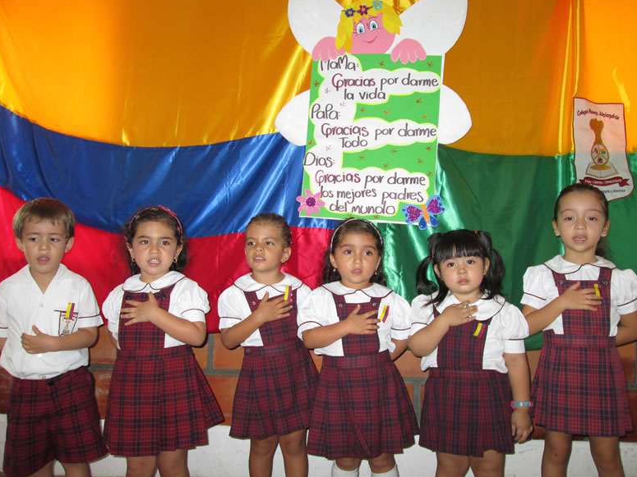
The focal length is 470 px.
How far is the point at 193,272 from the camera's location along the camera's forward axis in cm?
224

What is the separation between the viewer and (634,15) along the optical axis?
2080mm

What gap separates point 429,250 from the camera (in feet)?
6.61

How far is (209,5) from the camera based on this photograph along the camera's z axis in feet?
7.49

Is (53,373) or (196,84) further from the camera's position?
(196,84)

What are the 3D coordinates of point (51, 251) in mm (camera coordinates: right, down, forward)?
(-1092, 54, 1942)

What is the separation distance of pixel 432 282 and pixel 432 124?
0.71 m

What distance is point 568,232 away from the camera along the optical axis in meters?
1.89

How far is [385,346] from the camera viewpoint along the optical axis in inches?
73.4

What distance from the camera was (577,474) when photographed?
86.9 inches

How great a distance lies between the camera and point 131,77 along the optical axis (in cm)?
231

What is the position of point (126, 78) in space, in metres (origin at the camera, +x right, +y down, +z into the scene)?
(-0.94, -0.78, 2.32)

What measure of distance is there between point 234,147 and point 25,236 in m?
0.96

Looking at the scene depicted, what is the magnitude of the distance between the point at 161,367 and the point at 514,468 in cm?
169

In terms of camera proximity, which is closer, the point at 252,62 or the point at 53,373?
the point at 53,373

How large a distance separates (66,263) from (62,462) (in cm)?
88

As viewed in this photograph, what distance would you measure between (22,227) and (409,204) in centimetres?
165

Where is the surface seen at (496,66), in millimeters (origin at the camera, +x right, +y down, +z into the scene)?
(801, -778, 2132)

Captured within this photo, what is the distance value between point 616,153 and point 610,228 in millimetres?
334

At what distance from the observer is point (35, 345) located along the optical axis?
185 centimetres
